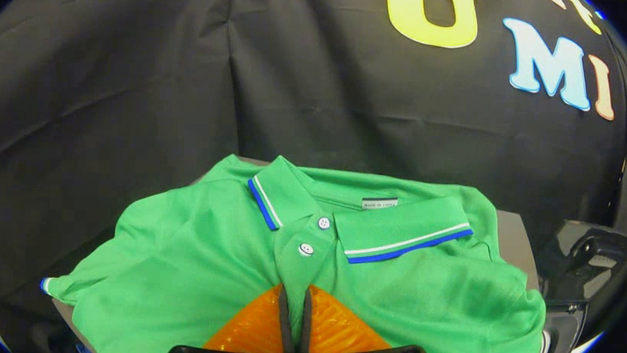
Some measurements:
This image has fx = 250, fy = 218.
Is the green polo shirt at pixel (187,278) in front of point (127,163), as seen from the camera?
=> yes
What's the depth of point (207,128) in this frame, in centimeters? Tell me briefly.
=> The depth of point (207,128) is 67.3 cm.
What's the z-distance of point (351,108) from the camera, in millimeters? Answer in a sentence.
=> In this image, the depth of point (351,108) is roughly 748 mm.
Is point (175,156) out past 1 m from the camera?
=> no
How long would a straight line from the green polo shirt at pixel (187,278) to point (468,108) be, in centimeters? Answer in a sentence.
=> Taking depth into account, the green polo shirt at pixel (187,278) and point (468,108) are 81.4 cm apart.
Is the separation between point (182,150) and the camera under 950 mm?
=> yes
